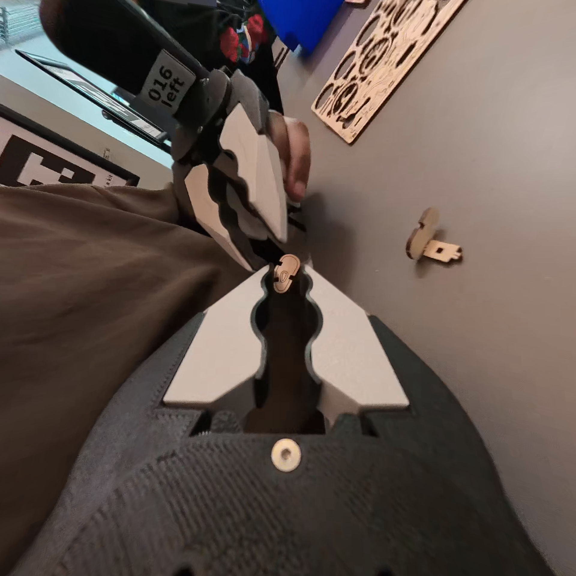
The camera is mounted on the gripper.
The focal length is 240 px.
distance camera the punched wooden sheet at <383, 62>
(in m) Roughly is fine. 0.23 m, roughly.
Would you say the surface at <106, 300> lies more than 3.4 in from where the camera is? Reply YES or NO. YES.
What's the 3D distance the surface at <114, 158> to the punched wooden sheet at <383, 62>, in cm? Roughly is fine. Straight line: 431 cm.
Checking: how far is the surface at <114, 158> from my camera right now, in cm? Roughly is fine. Somewhere near 336 cm.
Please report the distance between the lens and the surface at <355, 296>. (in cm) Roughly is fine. It's about 17 cm away.
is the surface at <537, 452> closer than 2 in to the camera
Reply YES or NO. NO.
